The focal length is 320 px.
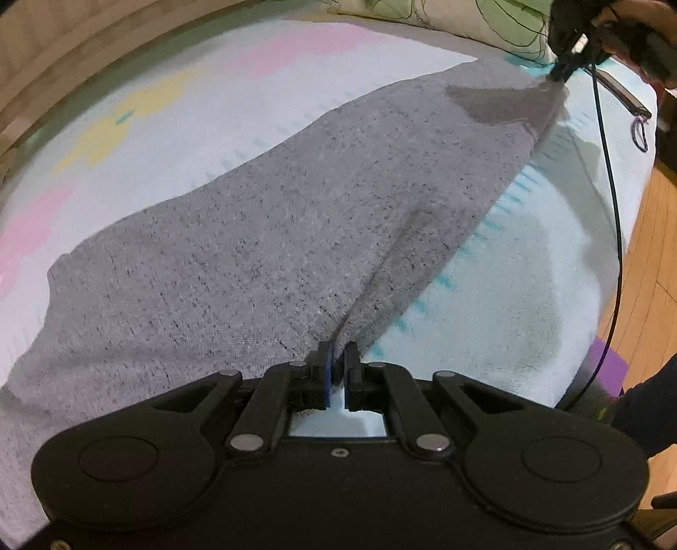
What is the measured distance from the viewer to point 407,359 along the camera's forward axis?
0.518 ft

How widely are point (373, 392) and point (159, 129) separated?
0.462m

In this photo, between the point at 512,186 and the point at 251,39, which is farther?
the point at 251,39

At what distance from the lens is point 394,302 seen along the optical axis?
0.172m

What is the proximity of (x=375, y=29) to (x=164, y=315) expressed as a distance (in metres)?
0.658

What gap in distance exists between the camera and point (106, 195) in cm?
29.8

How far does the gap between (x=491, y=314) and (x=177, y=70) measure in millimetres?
772

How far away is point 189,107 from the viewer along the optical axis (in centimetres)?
39.3

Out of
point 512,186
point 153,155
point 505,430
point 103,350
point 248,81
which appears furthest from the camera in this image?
point 248,81

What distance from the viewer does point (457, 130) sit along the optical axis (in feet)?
0.840

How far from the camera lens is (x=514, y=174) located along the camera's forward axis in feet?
0.741

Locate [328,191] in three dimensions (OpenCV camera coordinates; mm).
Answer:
(-7, -62, 222)

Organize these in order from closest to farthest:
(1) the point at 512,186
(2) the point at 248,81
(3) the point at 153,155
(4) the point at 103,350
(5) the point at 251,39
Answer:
(4) the point at 103,350, (1) the point at 512,186, (3) the point at 153,155, (2) the point at 248,81, (5) the point at 251,39

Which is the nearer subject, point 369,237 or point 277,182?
point 369,237

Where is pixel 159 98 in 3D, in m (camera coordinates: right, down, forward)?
(-0.341, -0.340, 0.454)

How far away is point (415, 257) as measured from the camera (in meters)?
0.186

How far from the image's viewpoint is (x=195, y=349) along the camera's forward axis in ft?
0.533

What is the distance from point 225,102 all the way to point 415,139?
292 millimetres

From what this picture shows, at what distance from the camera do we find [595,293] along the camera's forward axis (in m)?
0.163

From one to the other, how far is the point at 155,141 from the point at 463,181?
389mm

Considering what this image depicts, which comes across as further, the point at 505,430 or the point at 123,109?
the point at 123,109

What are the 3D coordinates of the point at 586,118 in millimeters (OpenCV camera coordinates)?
(340, -218, 287)

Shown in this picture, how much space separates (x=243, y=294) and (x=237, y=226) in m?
0.058
